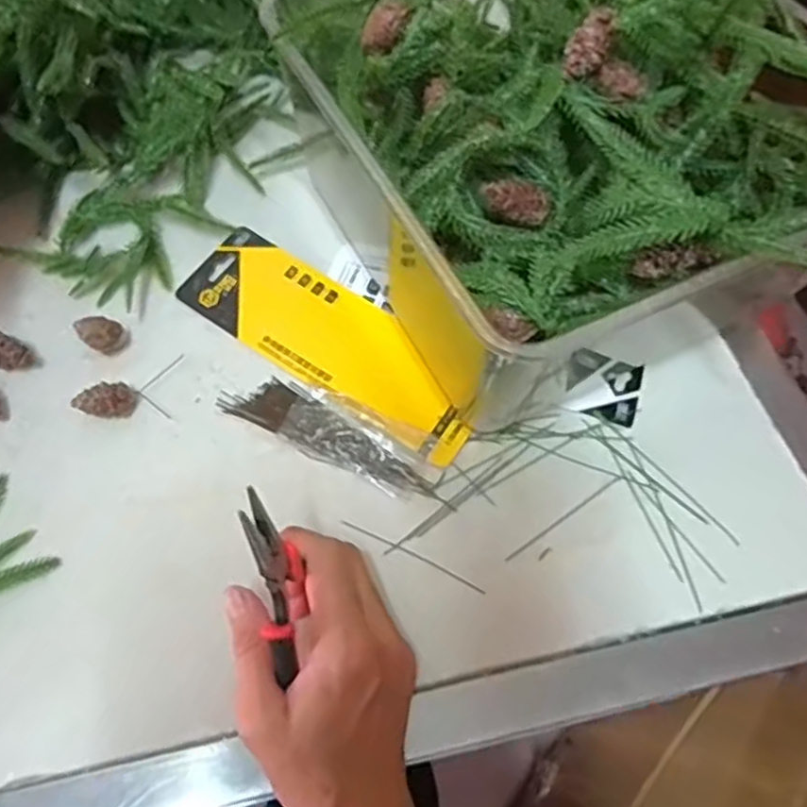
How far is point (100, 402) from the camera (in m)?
0.429
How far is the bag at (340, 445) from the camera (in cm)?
43.0
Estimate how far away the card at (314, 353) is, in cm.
47.0
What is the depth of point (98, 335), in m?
0.452
